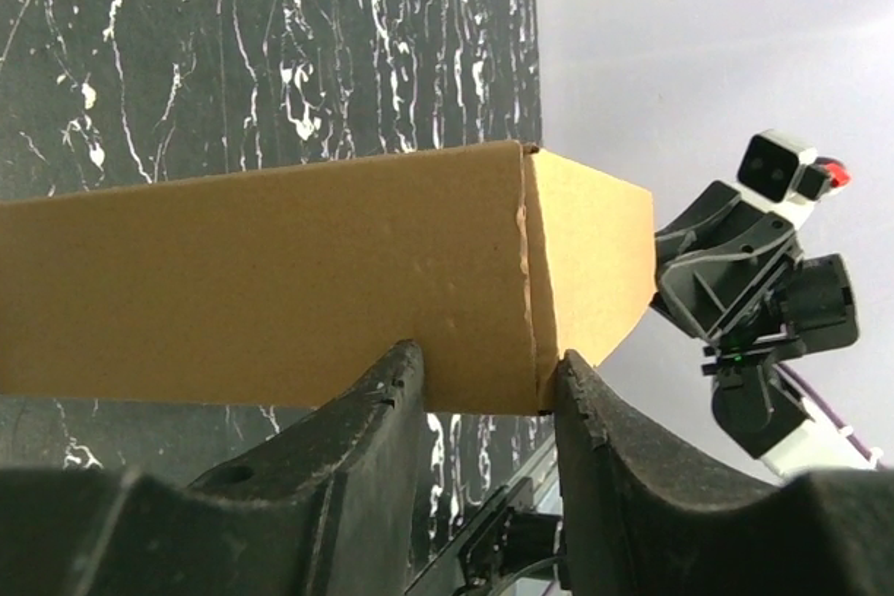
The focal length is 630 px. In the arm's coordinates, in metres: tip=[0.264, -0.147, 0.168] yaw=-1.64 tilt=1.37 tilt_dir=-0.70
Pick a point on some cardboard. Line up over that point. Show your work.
Cardboard: pixel (219, 289)
Spot straight below the gripper: (9, 333)
Error right in the image: about -0.010 m (measured parallel to the ground, though from here the point appears right of the landing spot)
Error up in the image: about 0.014 m
Image right, in the arm's axes = (cos(yaw), sin(yaw)) = (cos(-1.64), sin(-1.64)) = (-0.069, -0.998)
Image up, in the arm's axes = (-sin(yaw), cos(yaw)) = (0.998, -0.069)
Move = error right * image right + error up * image up = -0.010 * (-0.069, -0.998) + 0.014 * (0.998, -0.069) = (0.015, 0.009) m
Target = tip + move = (0.264, -0.147) + (0.015, 0.009) = (0.279, -0.138) m
Distance to move = sqrt(0.015^2 + 0.009^2) = 0.017 m
Lined up before the move (within 0.02 m)? 0.017 < 0.02, so yes
